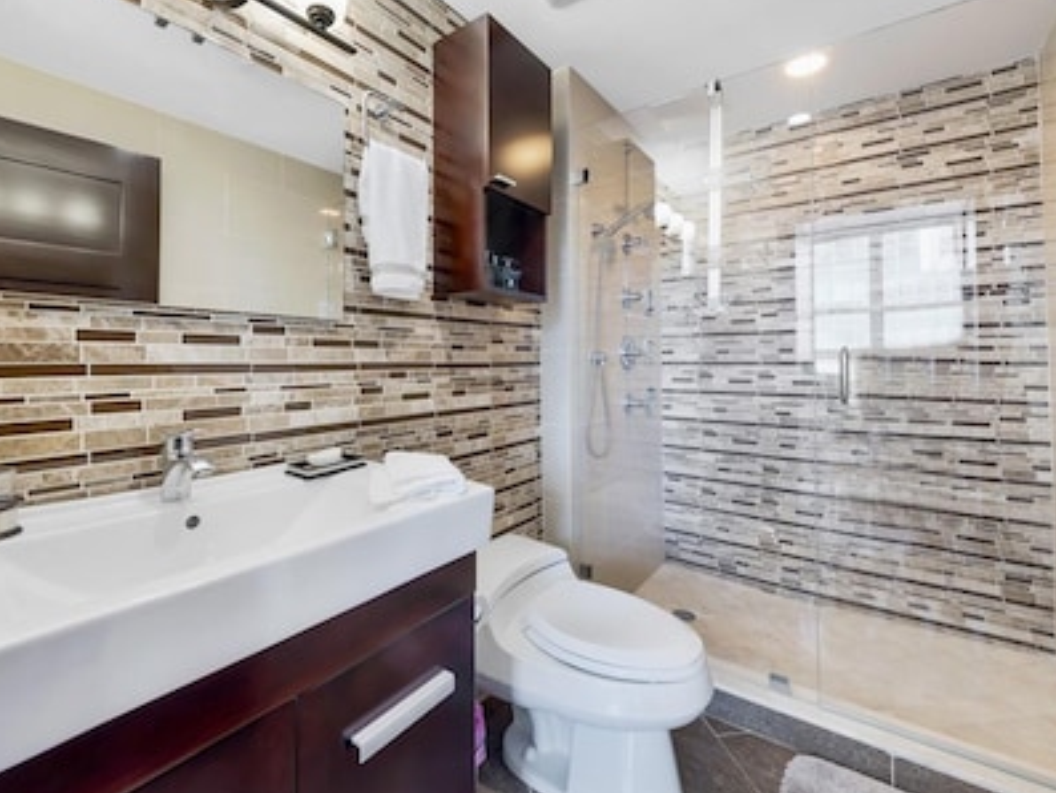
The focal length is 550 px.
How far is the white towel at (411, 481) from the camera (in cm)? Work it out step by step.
Edges: (368, 492), (466, 477)
Actual span ≈ 17.8 cm
Span in the image = √((466 − 368)² + (492 − 477)²) = 99 px
Distance = focal length × actual span / span in the image = 550 × 17.8 / 99 = 98.9 cm
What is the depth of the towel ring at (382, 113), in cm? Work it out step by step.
Edges: (381, 92), (381, 141)
Actual span ≈ 13.0 cm
Span in the image = 141 − 92 = 49 px
Distance = focal length × actual span / span in the image = 550 × 13.0 / 49 = 145.9 cm
